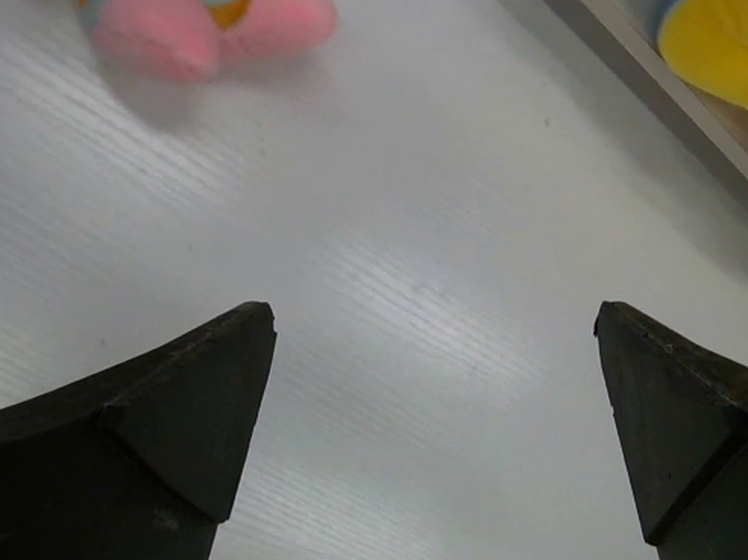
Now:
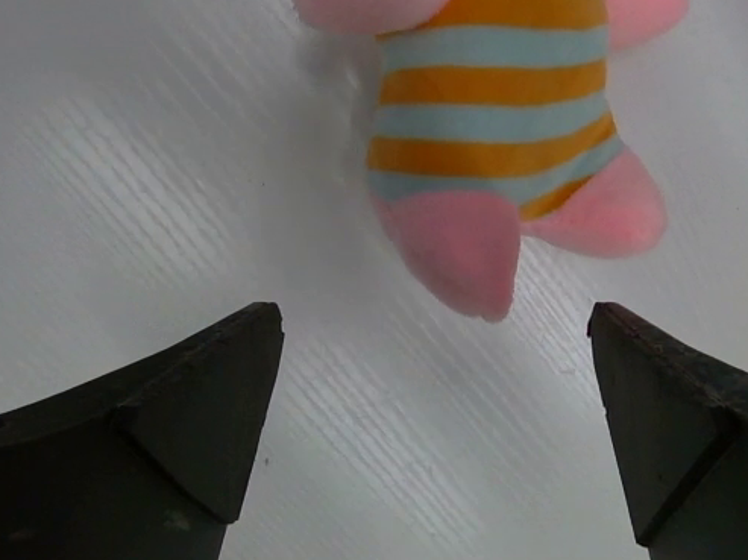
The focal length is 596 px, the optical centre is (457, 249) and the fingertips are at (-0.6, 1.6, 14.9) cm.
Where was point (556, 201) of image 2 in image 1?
[241, 7]
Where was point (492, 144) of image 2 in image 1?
out of view
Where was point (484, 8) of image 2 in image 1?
out of view
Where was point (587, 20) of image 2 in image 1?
out of view
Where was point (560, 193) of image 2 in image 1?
[242, 0]
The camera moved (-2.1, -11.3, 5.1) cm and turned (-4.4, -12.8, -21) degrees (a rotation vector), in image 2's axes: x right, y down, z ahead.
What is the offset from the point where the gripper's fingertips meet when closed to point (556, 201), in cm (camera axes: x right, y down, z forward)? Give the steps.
Match in image 1: (241, 7)
Lens distortion: small
Without the rotation = (241, 7) rotated by (4.4, 12.8, 21) degrees = (482, -75)
Disparity in y = -75 − 201 = -276 px
Pixels from centre = -75 − 249 = -324 px
Depth = (focal length × move down − pixels from centre × move ahead) ÷ disparity = (596 × (-11.3) − (-324) × 5.1) ÷ (-276) = (-6734.8 − (-1652.4)) ÷ (-276) = -5082.4 ÷ (-276) = 18.4 cm
Right of the camera = (x − centre x) × depth ÷ focal length = (556 − 457) × 18.4 ÷ 596 = 3.1 cm
Down from the camera = (y − centre y) × depth ÷ focal length = (201 − 249) × 18.4 ÷ 596 = -1.5 cm
Offset = (right, down, depth) − fingertips = (3.1, -1.5, 18.4) − (-0.6, 1.6, 14.9) = (3.7, -3.1, 3.5) cm
Is that point where the fingertips would close? no
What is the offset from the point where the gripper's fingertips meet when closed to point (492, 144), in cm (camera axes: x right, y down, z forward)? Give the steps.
Match in image 1: out of view, so can't triangulate
Depth by eye ≈ 15.2 cm
Right of the camera = (x − centre x) × depth ÷ focal length = (492 − 457) × 15.2 ÷ 596 = 0.9 cm
Down from the camera = (y − centre y) × depth ÷ focal length = (144 − 249) × 15.2 ÷ 596 = -2.7 cm
Offset = (right, down, depth) − fingertips = (0.9, -2.7, 15.2) − (-0.6, 1.6, 14.9) = (1.5, -4.3, 0.3) cm
Is that point where the fingertips would close? no
